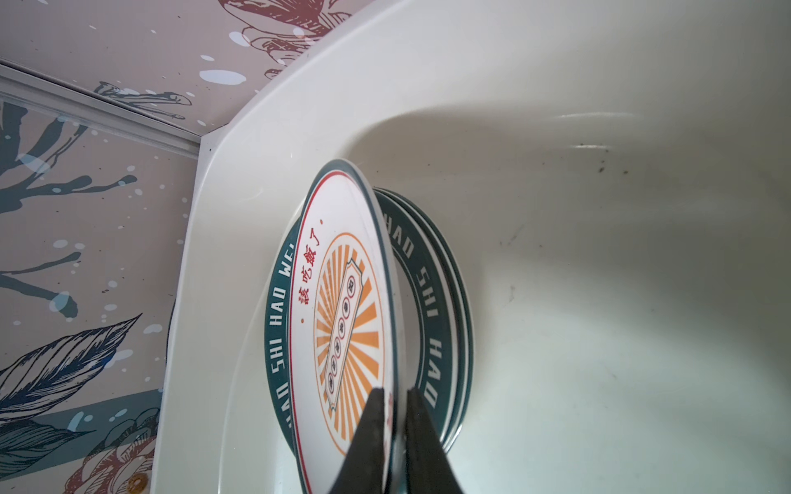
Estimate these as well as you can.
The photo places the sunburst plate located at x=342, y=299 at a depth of 151 mm.
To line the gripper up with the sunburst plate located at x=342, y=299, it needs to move 26 mm to the left.
